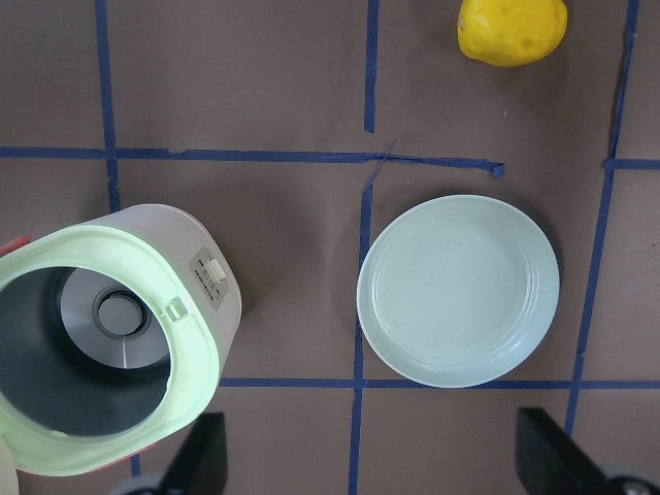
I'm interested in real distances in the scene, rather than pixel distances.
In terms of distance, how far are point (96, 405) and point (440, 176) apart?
0.367 metres

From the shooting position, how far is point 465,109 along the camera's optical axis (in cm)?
44.9

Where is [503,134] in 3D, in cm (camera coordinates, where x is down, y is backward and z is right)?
(-10.5, -45.5, 16.0)

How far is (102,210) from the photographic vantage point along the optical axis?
18.32 inches

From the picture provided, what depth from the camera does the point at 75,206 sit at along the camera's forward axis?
1.519 ft

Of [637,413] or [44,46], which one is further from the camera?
[637,413]

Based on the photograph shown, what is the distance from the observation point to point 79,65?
1.419ft

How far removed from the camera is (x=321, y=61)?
0.437 metres

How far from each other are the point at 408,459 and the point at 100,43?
527 mm

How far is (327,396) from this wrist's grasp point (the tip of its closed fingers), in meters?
0.372

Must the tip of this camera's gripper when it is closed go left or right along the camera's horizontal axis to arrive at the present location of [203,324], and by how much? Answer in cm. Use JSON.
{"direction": "left", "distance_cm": 10.1}

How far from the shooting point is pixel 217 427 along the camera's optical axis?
13.6 cm

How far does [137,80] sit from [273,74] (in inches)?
4.93

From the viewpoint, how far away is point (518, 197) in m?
0.470

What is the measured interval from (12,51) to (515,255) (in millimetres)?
508

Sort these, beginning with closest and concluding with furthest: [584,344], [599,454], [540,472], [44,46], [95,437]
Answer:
[540,472], [95,437], [44,46], [584,344], [599,454]

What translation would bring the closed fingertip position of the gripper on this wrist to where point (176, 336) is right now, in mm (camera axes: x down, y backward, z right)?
(3, -166, -120)

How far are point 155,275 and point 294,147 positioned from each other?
0.645 ft

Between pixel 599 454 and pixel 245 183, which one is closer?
pixel 245 183

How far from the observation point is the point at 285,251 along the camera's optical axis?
478 mm

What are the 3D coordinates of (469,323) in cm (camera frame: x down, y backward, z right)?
(8.1, -49.1, 13.7)

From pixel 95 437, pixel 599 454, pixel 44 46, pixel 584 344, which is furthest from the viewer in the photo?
pixel 599 454

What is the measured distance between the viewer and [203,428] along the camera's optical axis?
0.437 feet

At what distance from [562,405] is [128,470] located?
487 mm

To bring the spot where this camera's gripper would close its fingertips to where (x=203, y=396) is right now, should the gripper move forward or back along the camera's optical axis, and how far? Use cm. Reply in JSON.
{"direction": "forward", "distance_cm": 17.8}

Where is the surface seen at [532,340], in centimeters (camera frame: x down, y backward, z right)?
(9.8, -48.4, 19.9)
